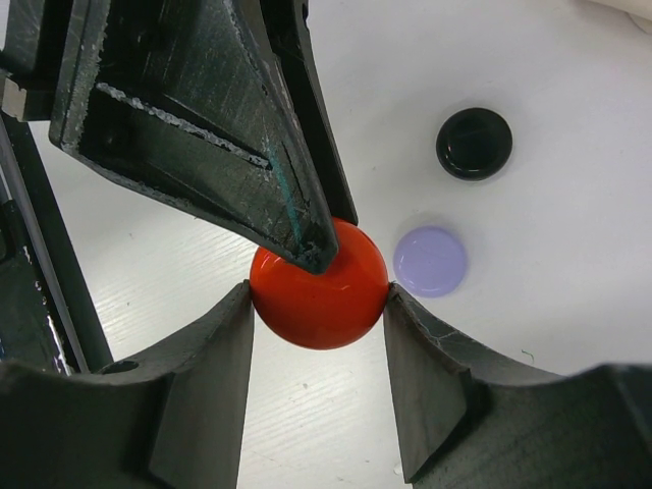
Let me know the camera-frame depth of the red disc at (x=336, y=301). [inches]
5.2 in
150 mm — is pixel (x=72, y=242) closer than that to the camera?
no
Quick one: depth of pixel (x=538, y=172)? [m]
0.269 m
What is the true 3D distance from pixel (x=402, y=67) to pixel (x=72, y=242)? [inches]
12.5 in
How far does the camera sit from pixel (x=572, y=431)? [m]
0.042 m
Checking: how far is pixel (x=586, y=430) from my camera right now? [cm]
3.9 cm
